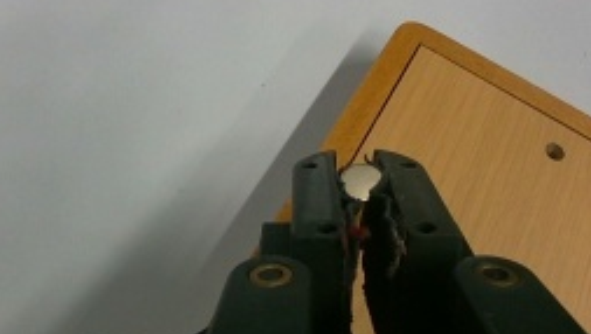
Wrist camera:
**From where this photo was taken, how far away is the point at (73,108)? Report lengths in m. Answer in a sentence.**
From the viewpoint of this photo, the point at (73,108) is 0.137 m away.

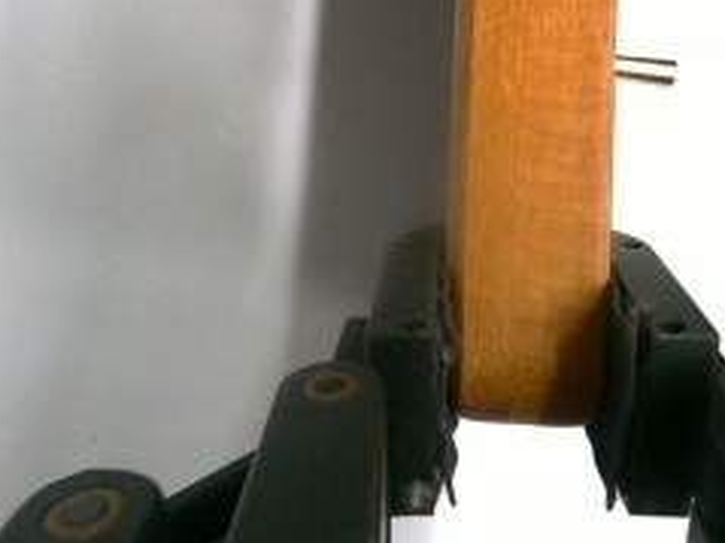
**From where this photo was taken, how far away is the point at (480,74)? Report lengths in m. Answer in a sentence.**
From the viewpoint of this photo, the point at (480,74) is 0.083 m away.

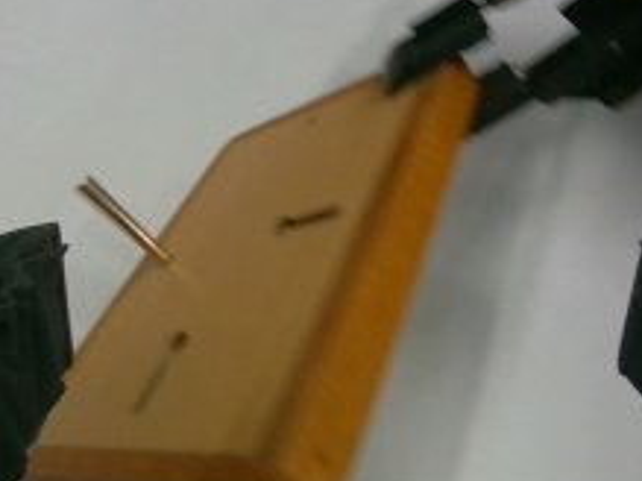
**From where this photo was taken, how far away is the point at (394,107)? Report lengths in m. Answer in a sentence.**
From the viewpoint of this photo, the point at (394,107) is 0.218 m away.

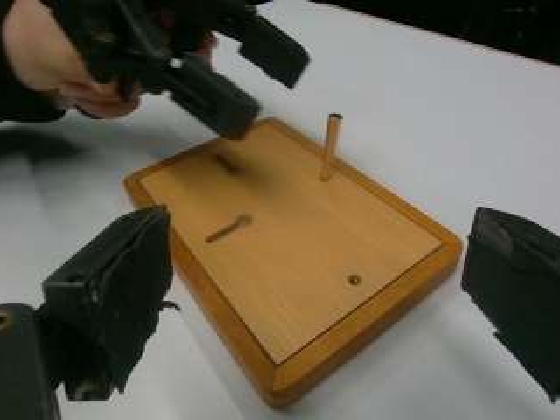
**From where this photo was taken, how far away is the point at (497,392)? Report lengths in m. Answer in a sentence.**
From the viewpoint of this photo, the point at (497,392) is 0.155 m away.

